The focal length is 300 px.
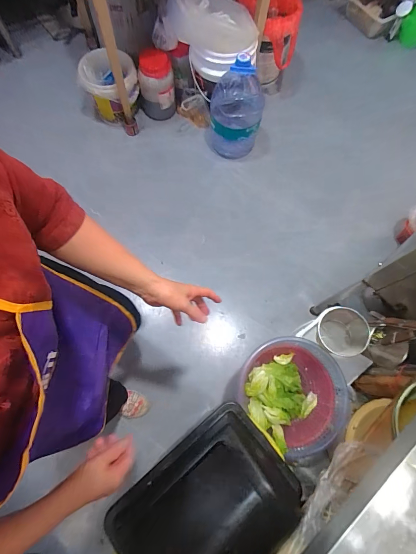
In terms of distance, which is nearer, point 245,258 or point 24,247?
point 24,247

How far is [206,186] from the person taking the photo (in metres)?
1.502

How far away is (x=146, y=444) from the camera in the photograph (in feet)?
3.641

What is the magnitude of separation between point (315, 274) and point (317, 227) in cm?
27.9

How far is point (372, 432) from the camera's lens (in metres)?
0.649

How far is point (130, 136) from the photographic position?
1643mm

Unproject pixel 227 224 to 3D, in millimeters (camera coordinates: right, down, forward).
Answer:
(96, -262, 1449)

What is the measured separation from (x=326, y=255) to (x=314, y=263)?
0.092 metres

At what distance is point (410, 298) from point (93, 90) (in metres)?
1.711

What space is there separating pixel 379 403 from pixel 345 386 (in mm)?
118

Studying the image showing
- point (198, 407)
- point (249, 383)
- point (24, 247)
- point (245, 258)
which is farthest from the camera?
point (245, 258)

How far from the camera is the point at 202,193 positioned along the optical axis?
1.502 m

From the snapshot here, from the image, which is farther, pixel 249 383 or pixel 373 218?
pixel 373 218

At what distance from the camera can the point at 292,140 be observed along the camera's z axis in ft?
5.144

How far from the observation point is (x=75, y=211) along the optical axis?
411 mm

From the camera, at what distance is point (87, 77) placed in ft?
4.981

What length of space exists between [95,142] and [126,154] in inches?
10.98

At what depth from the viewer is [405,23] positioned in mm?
1832

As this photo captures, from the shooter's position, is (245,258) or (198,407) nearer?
(198,407)

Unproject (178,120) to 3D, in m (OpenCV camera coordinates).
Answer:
(-0.168, -0.894, 1.669)

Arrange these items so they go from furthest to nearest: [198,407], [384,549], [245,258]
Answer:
[245,258]
[198,407]
[384,549]

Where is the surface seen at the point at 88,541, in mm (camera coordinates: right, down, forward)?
(-394, 879, 1008)

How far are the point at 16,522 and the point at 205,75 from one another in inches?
67.32
